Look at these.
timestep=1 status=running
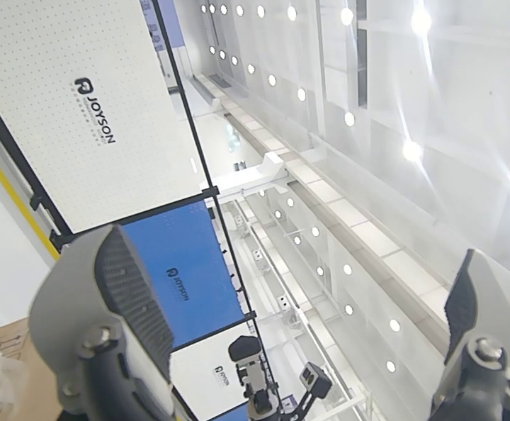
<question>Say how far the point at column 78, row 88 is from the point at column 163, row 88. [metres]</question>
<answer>0.48 metres.</answer>
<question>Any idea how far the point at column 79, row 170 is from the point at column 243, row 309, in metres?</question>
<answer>1.95 metres.</answer>
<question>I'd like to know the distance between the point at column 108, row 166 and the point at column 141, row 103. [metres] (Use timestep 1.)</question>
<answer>0.48 metres.</answer>
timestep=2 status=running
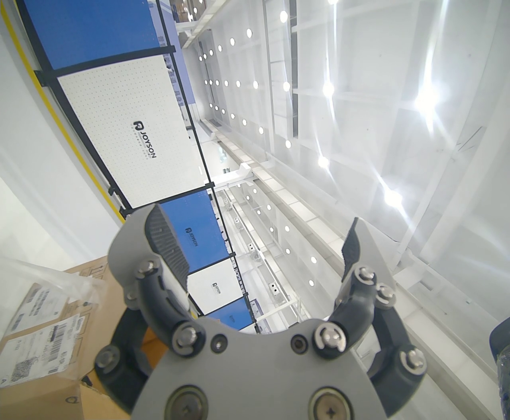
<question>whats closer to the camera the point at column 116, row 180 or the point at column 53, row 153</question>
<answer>The point at column 53, row 153.</answer>
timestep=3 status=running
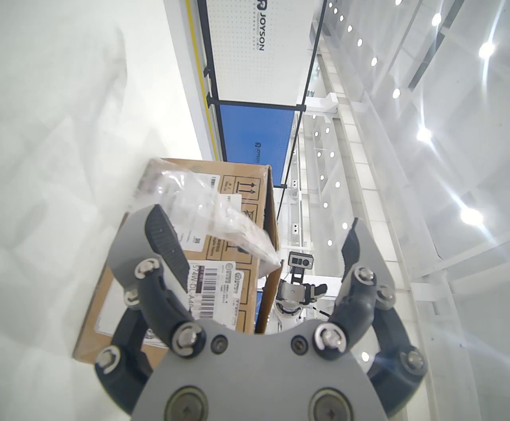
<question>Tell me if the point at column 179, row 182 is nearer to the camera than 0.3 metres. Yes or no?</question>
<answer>Yes.</answer>
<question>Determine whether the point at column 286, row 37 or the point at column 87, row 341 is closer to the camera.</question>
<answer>The point at column 87, row 341.</answer>
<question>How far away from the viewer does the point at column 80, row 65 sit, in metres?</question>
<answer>0.14 metres.</answer>
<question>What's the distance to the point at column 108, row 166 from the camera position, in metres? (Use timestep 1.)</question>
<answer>2.40 metres.</answer>
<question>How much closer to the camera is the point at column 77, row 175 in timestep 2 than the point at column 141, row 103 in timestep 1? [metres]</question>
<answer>0.63 metres.</answer>
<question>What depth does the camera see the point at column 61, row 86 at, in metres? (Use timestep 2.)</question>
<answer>1.52 metres.</answer>
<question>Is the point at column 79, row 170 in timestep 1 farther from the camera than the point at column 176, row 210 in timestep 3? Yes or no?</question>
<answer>Yes.</answer>
